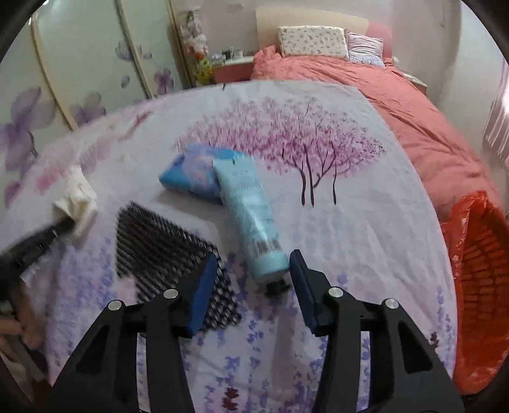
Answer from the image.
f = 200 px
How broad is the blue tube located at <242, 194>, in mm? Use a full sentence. The blue tube located at <242, 194> is roughly 25 millimetres across.
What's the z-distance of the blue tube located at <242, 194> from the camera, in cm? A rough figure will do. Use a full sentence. Along the camera's viewing axis, the blue tube located at <242, 194> is 14 centimetres out.
